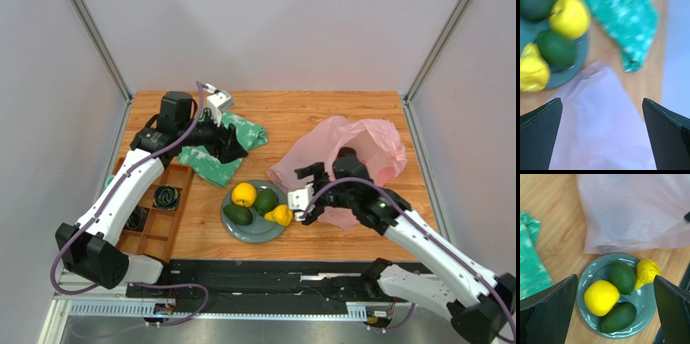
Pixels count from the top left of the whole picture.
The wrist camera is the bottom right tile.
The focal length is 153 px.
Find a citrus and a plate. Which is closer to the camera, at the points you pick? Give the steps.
Citrus: pixel (601, 297), depth ≈ 32.8 cm
Plate: pixel (585, 276), depth ≈ 39.1 cm
Depths: 32.8 < 39.1
Closer to the camera: citrus
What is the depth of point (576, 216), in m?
0.438
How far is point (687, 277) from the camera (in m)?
0.497
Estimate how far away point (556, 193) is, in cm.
43.8
